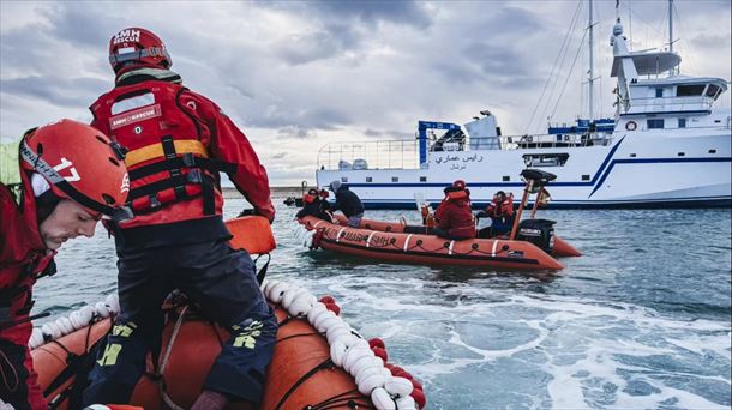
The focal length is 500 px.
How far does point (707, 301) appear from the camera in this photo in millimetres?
6742

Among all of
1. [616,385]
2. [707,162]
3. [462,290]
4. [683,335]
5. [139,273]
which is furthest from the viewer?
[707,162]

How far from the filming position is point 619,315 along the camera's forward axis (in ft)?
20.2

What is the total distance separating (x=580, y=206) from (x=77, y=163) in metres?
25.2

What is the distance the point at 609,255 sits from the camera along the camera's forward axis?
1083 cm

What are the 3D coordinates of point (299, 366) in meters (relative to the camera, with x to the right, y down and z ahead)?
(-0.31, 0.74, 2.28)

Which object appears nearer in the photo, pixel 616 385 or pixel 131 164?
pixel 131 164

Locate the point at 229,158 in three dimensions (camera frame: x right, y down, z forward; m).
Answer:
(-0.62, -0.21, 2.26)

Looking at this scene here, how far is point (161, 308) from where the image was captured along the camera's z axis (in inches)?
91.7

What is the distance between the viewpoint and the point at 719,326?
5652 millimetres

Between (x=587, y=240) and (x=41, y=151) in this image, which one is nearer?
(x=41, y=151)

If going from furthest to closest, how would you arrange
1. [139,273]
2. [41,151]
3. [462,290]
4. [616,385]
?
[462,290]
[616,385]
[139,273]
[41,151]

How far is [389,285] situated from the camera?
8.12m

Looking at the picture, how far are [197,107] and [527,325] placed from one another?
4.78 meters

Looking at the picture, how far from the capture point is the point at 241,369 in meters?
2.12

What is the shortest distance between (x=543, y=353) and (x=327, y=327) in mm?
3111

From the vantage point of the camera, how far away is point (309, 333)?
8.52 ft

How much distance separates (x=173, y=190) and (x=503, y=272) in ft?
25.3

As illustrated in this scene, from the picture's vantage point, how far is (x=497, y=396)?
3.94m

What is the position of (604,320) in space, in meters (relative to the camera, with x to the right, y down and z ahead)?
(2.86, 1.39, 5.96)

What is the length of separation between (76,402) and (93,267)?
9364 millimetres

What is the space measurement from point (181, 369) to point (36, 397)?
923 mm

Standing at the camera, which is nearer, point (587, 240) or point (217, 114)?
point (217, 114)
